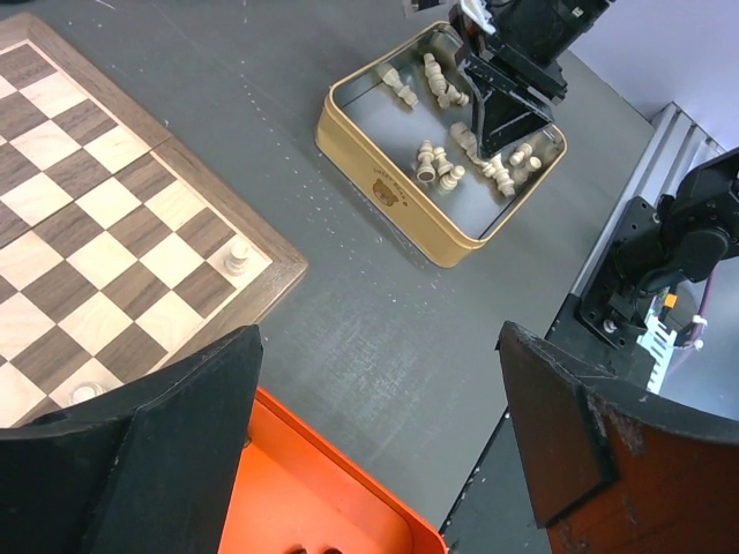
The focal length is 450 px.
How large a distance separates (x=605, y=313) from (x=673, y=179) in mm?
259

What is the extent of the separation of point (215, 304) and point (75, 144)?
5.89 inches

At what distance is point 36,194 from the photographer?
293mm

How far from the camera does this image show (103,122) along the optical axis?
32.4 centimetres

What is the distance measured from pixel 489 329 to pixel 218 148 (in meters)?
0.283

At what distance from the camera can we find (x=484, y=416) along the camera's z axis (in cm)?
37.8

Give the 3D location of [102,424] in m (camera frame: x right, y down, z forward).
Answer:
(-0.043, 0.023, 0.069)

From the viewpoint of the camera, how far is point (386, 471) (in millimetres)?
335

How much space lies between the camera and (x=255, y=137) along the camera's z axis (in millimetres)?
392

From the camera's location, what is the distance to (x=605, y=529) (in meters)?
0.079

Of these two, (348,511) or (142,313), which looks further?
(348,511)

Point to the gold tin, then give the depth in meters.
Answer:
[394,173], 0.365 meters

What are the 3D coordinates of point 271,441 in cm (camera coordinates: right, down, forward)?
(-7.2, 11.4, 31.3)

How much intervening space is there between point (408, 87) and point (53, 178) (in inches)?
12.46

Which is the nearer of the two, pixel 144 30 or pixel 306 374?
pixel 306 374

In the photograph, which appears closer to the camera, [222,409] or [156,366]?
[222,409]

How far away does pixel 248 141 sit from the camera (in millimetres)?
389

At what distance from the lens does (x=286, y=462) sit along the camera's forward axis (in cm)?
31.2
